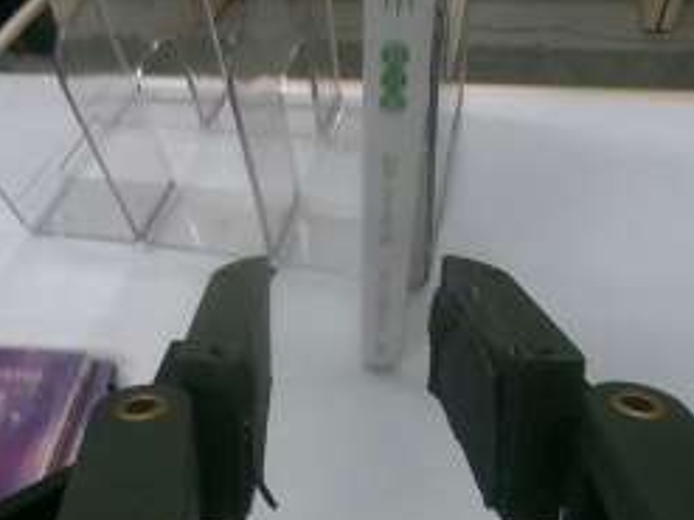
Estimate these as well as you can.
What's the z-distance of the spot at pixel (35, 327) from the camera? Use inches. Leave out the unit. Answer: 12.2
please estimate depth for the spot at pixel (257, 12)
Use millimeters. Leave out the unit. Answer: 249
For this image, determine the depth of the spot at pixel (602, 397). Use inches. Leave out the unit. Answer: 2.8
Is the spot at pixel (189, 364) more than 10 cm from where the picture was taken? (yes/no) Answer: no
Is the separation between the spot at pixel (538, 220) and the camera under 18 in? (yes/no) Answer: yes
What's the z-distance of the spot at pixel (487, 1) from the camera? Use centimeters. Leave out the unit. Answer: 169.7
